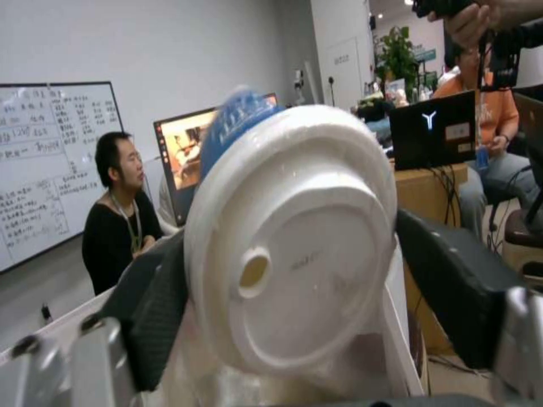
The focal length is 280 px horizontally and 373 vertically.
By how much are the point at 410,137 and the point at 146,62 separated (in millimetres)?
2750

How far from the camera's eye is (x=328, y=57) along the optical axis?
516.5 centimetres

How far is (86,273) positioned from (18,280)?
0.475 meters

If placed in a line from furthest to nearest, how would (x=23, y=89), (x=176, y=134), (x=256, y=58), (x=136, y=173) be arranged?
(x=256, y=58), (x=23, y=89), (x=136, y=173), (x=176, y=134)

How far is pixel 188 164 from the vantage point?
1279mm

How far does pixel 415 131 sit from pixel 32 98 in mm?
2537

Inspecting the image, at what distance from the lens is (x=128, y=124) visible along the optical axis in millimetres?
2709

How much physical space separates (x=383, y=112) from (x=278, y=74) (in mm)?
3819

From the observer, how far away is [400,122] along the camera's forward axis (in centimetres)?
132.7

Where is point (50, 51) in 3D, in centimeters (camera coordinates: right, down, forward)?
(-175.2, -92.8, 217.5)

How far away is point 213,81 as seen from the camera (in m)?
3.921

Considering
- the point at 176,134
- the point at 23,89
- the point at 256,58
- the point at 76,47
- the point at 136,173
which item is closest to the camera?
the point at 176,134

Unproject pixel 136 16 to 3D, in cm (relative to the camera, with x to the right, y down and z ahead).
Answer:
(-141.1, -150.2, 288.3)

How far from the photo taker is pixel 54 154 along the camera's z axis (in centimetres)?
207.3

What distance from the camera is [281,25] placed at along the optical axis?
552.9 centimetres

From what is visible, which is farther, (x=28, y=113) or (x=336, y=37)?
(x=336, y=37)

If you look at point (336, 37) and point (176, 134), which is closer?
point (176, 134)

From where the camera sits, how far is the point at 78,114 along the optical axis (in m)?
2.246

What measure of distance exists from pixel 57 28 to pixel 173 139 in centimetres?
185.3

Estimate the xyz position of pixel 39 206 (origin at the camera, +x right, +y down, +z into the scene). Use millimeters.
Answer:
(-1658, 4, 1962)

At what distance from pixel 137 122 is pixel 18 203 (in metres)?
1.198

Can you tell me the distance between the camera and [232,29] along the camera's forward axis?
4410mm
